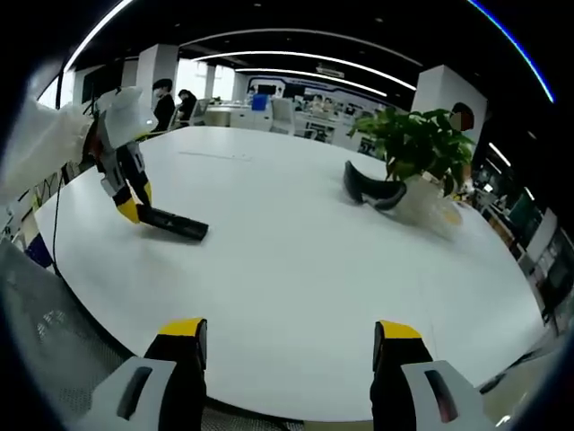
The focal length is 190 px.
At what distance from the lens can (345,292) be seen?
0.778ft

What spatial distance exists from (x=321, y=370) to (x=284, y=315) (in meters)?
0.08

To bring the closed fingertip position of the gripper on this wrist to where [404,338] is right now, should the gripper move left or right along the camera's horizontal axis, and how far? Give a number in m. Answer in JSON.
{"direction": "right", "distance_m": 0.049}

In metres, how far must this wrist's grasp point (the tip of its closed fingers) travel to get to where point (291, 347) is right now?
0.08

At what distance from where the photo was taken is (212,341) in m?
0.16

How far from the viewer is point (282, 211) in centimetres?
36.4

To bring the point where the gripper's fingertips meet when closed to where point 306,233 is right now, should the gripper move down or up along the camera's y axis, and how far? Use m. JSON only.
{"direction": "up", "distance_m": 0.050}

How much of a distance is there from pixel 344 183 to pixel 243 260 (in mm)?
317

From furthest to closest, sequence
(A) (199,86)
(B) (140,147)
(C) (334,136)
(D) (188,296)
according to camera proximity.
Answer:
1. (A) (199,86)
2. (C) (334,136)
3. (B) (140,147)
4. (D) (188,296)

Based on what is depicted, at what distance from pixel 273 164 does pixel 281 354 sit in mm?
523

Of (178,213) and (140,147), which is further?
(140,147)

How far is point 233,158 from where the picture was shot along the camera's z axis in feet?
1.86

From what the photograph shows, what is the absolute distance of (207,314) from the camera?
18.2 cm

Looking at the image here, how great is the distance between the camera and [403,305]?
22.6 centimetres

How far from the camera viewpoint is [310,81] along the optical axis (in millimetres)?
4041

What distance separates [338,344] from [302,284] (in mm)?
91

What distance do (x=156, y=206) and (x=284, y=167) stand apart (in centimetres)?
38.4

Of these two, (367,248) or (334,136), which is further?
(334,136)

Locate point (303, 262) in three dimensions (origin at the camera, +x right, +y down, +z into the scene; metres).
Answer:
(0.022, 0.046, 0.269)

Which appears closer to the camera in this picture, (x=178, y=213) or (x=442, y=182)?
(x=178, y=213)

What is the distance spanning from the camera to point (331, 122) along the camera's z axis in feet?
7.97

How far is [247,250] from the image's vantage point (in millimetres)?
271

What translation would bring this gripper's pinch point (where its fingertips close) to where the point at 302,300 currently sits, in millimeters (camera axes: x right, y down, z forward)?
(6, 29, 92)

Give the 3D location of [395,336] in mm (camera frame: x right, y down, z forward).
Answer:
(56, 56, 77)

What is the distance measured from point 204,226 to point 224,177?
0.23 m

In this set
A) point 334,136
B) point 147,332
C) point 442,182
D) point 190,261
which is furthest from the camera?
point 334,136

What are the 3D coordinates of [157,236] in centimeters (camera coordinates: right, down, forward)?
(-21.3, 0.9, 25.6)
